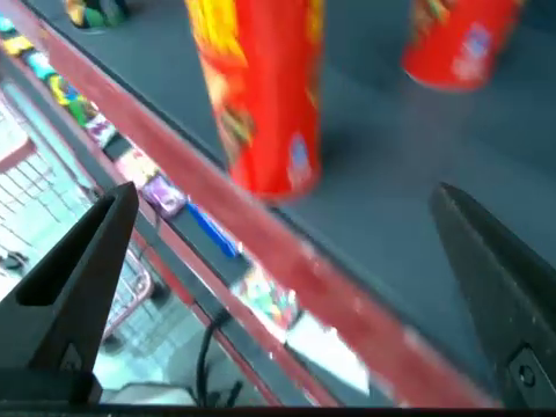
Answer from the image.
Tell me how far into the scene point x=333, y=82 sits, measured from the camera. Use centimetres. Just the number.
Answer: 32.8
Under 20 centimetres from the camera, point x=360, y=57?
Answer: no
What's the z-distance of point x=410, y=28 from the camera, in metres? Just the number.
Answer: 0.368
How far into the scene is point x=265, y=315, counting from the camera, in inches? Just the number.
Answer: 25.0
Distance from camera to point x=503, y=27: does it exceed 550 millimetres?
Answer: no
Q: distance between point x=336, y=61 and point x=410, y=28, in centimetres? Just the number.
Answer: 8.4
